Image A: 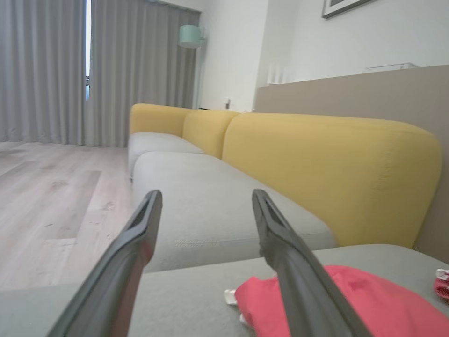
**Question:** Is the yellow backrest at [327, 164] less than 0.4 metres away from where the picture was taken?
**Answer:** No.

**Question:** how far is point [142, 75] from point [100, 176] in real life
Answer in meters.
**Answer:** Approximately 1.94 metres.

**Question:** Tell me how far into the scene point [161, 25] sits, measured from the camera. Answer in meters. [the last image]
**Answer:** Approximately 3.19 metres.

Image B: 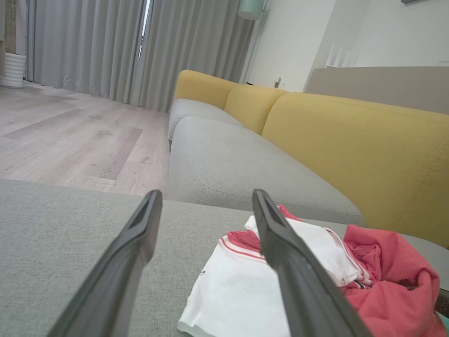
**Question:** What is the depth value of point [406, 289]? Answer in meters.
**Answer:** Approximately 0.22 metres.

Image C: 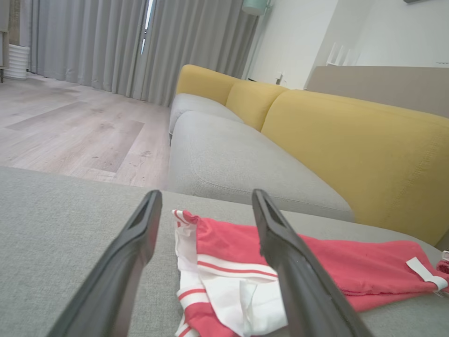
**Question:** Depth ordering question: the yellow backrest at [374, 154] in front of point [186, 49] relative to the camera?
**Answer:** Yes.

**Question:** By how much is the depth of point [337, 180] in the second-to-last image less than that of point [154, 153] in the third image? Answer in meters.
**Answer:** 0.65 metres.

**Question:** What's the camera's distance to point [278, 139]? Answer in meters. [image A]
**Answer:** Approximately 1.09 metres.

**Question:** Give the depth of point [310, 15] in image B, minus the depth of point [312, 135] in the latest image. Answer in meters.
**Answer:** 0.84 metres.

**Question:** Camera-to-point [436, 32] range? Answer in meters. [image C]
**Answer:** Approximately 1.27 metres.

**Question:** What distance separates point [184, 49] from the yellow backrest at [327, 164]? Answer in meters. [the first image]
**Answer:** Approximately 3.25 metres.

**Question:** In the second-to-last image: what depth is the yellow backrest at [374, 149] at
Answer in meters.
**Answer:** Approximately 0.80 metres.

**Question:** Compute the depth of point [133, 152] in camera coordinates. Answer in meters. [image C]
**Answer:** Approximately 1.47 metres.

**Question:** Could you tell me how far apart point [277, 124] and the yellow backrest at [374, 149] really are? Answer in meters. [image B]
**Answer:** Approximately 0.74 metres.

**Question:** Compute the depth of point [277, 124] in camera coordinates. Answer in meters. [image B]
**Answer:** Approximately 1.49 metres.

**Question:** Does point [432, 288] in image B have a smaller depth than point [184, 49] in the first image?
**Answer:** Yes.

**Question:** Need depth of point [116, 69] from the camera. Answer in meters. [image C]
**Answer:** Approximately 3.16 metres.

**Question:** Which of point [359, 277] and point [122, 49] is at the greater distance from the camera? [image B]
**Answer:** Point [122, 49].

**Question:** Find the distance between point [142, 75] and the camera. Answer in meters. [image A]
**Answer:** Approximately 3.23 metres.

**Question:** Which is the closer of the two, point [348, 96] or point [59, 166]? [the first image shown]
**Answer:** Point [348, 96].

